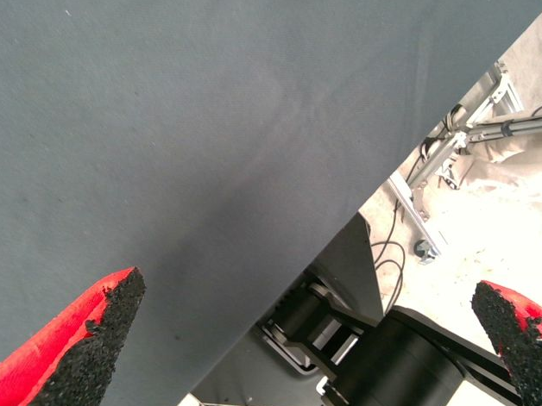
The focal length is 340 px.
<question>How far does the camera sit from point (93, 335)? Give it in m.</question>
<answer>Around 0.072m.</answer>
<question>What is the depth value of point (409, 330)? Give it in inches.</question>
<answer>I'd say 16.7in.</answer>
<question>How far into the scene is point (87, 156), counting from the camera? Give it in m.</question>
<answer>The depth is 0.155m.</answer>
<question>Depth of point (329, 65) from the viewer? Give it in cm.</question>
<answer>19.7cm.</answer>
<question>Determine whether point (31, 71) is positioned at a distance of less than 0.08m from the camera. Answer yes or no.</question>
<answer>no</answer>
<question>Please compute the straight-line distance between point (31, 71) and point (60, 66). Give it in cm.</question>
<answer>Approximately 1.1cm.</answer>
